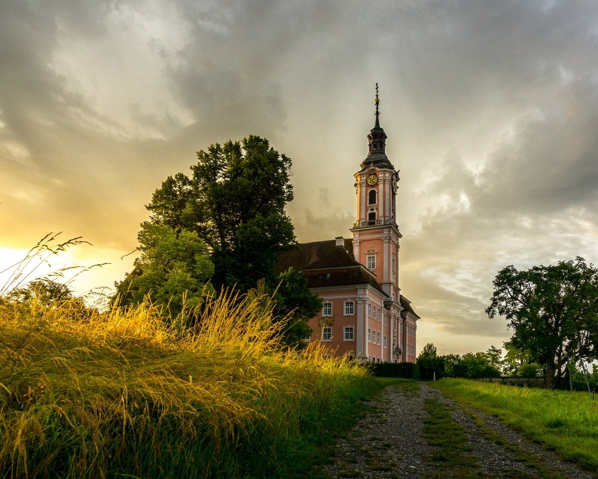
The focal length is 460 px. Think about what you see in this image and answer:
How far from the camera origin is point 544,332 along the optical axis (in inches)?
1186

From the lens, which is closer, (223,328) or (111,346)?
(111,346)

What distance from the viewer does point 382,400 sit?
14.7m

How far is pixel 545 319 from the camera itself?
30.5m

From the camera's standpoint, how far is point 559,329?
30.3 meters

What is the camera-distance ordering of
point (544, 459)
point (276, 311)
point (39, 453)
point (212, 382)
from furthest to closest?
point (276, 311), point (544, 459), point (212, 382), point (39, 453)

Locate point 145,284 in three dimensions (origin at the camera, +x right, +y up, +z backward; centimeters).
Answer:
(-725, -214, -2166)

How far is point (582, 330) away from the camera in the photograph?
3006 cm

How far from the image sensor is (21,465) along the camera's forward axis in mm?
2998

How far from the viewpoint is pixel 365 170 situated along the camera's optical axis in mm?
55594

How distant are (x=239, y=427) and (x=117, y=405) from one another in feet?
4.95

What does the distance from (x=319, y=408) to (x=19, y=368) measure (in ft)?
20.8

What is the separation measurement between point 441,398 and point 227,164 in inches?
682

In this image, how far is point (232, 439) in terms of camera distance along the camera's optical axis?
14.7ft

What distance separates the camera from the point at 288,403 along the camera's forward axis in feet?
21.8

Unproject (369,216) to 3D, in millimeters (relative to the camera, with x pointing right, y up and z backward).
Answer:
(8536, 2789, -55125)

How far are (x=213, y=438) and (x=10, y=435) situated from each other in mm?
1854

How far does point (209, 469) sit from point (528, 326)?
101ft

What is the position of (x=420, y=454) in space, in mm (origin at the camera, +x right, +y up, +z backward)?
(1836, -3238, -6895)

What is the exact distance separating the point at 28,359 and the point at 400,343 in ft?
197

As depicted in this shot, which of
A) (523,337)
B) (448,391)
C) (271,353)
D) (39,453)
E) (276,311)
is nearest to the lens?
(39,453)

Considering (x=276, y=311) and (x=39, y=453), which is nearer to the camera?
(x=39, y=453)

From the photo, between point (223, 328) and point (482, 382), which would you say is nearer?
point (223, 328)
